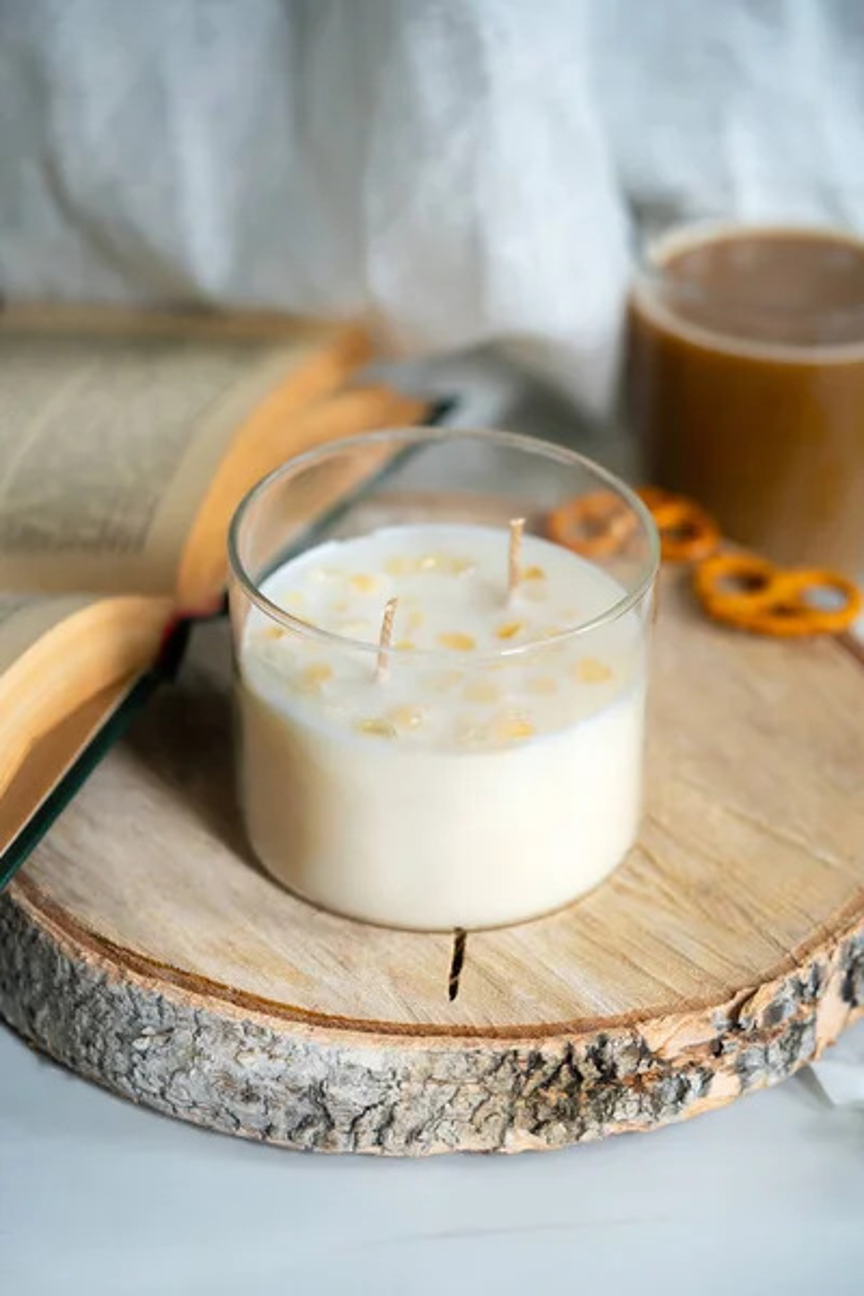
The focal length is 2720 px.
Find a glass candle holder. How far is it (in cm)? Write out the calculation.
Position in the image: (439, 677)
Edge pixels: (439, 430), (439, 927)
Apparent size = 927 - 430 = 497 px
Actual size ≈ 11.1 cm
Distance from the camera = focal length × actual size / apparent size = 2720 × 11.1 / 497 = 60.7 cm
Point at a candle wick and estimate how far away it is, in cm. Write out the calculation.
Position in the image: (385, 642)
Edge pixels: (381, 681), (392, 599)
Apparent size = √((392 - 381)² + (681 - 599)²) = 83 px
Actual size ≈ 1.8 cm
Distance from the camera = focal length × actual size / apparent size = 2720 × 1.8 / 83 = 59.0 cm
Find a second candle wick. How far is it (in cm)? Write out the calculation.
Position in the image: (515, 554)
Edge pixels: (508, 597), (517, 519)
Apparent size = √((517 - 508)² + (597 - 519)²) = 79 px
Actual size ≈ 1.8 cm
Distance from the camera = focal length × actual size / apparent size = 2720 × 1.8 / 79 = 62.0 cm
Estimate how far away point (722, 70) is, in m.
0.798
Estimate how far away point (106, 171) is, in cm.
78.4
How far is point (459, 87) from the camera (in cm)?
74.5
